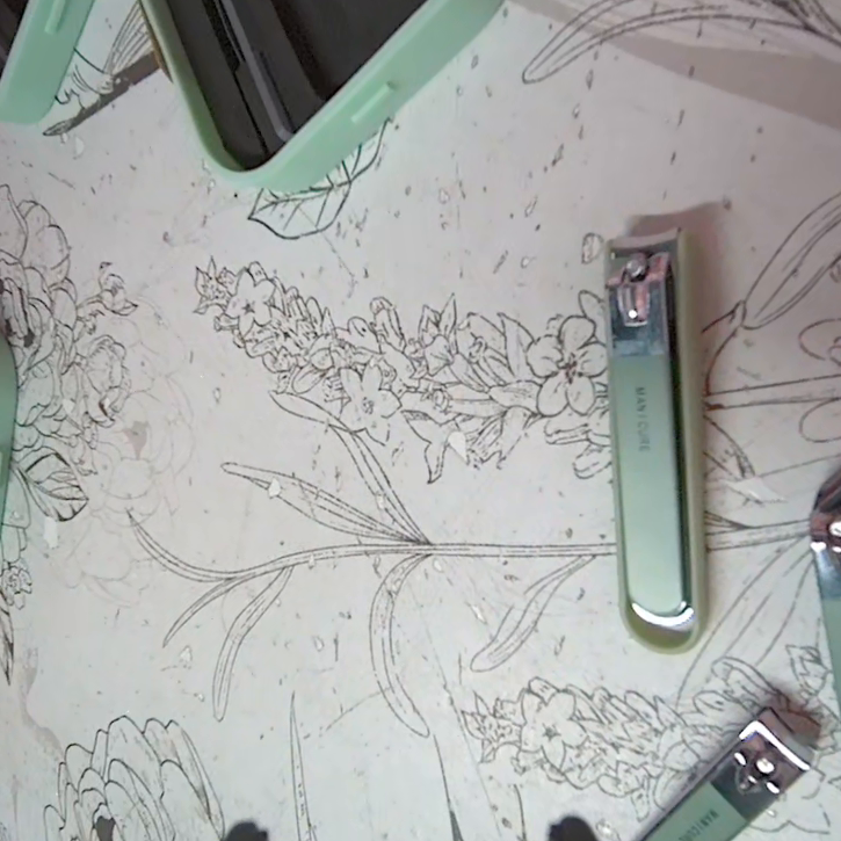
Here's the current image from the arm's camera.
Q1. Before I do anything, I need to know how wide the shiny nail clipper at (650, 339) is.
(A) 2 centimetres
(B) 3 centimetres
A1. A

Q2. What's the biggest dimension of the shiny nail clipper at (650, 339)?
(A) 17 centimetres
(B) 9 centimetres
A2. B

